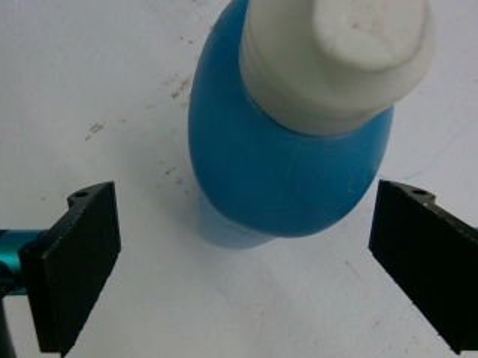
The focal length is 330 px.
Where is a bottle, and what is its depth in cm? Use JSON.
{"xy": [309, 64], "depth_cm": 4.9}
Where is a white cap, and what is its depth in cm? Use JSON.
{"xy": [336, 54], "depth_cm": 4.5}
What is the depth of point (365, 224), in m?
0.240
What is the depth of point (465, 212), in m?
0.246
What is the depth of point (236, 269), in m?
0.229
